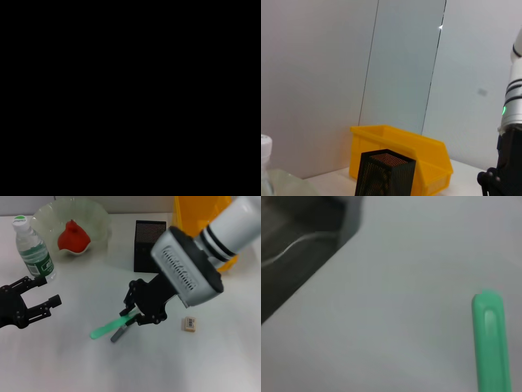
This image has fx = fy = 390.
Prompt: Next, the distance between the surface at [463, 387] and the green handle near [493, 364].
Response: roughly 3.4 centimeters

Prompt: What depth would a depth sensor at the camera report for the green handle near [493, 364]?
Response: roughly 30.8 centimeters

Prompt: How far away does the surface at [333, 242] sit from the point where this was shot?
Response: roughly 128.0 centimeters

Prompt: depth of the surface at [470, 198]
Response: roughly 41.6 centimeters

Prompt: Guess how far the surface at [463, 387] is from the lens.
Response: roughly 29.2 centimeters

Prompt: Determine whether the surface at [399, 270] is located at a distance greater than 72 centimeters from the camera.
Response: no

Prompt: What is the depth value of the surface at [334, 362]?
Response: roughly 27.9 centimeters

